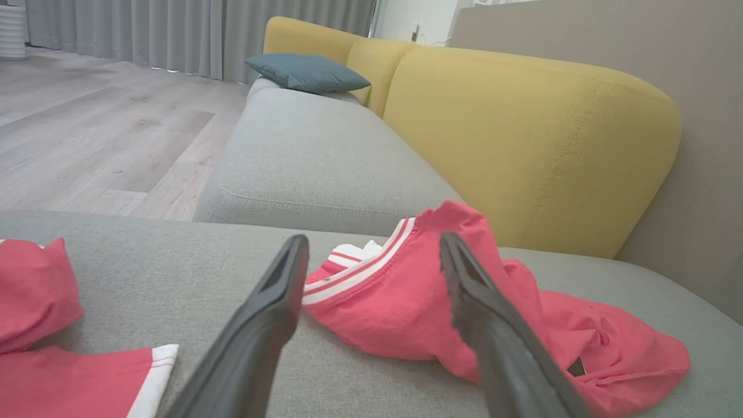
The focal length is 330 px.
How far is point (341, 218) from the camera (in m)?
0.599
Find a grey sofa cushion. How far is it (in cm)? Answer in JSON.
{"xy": [319, 170], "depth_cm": 65.8}
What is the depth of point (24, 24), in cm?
225.2
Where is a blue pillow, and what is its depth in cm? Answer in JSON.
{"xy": [306, 73], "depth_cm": 153.9}
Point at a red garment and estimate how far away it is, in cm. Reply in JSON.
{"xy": [376, 290], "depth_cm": 26.8}
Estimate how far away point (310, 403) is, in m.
0.218
